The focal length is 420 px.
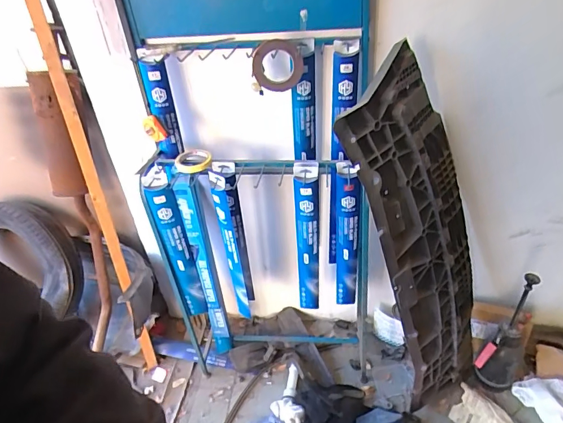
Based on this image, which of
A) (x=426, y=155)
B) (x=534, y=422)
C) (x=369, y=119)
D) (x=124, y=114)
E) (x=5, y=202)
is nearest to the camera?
(x=369, y=119)

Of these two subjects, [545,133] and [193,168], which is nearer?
[193,168]

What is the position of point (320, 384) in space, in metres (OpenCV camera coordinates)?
(0.137, 0.602, 1.468)

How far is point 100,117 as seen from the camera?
124.9 cm

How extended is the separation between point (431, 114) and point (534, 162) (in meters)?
0.444

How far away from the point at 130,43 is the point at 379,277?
1.126 metres

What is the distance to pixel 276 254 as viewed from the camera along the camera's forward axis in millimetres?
1519

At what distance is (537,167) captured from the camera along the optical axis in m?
1.281

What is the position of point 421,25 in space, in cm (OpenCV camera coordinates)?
(39.1, -51.8, 117.3)

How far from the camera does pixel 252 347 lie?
5.190 feet

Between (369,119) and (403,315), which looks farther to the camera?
(403,315)

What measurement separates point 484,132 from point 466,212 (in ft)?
0.911

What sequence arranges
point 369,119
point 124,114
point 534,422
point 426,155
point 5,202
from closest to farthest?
point 369,119, point 426,155, point 124,114, point 534,422, point 5,202

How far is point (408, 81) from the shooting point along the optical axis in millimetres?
997

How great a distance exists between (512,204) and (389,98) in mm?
681

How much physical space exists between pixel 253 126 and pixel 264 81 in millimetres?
157

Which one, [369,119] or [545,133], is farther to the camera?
[545,133]

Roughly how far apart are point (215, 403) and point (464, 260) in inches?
38.58

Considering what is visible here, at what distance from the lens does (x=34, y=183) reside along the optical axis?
158.3 centimetres

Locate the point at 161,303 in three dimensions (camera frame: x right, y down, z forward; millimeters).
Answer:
(-511, 392, 1796)

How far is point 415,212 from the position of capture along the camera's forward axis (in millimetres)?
1098

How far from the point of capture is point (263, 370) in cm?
155.0

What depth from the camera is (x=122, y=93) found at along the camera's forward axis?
1127 millimetres
